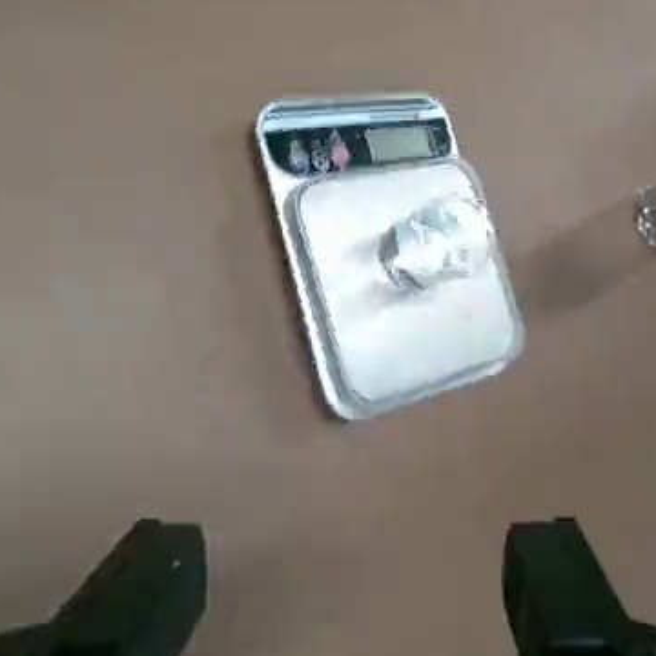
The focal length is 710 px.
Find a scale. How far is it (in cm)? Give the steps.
Location: (356, 164)
Endpoints: (354, 96), (431, 394)
Size in the image = √((431 - 354)² + (394 - 96)²) = 308 px
True size ≈ 20.4 cm
Depth = focal length × true size / size in the image = 710 × 20.4 / 308 = 47.0 cm
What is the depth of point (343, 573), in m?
0.432
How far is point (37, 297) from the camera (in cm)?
36.9
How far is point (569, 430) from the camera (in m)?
0.547
